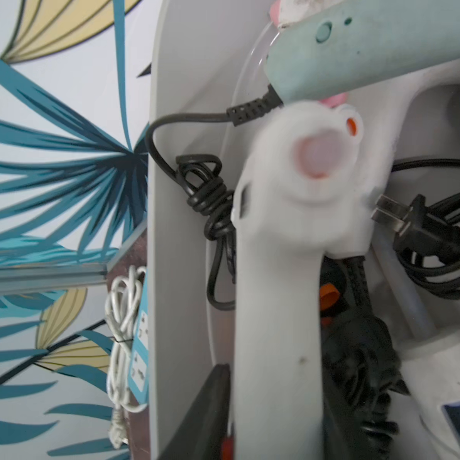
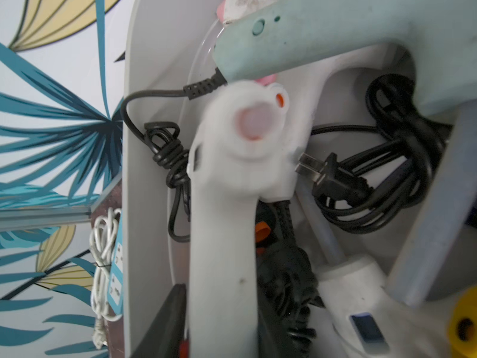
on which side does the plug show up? Right.
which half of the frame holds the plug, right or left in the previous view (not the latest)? Right.
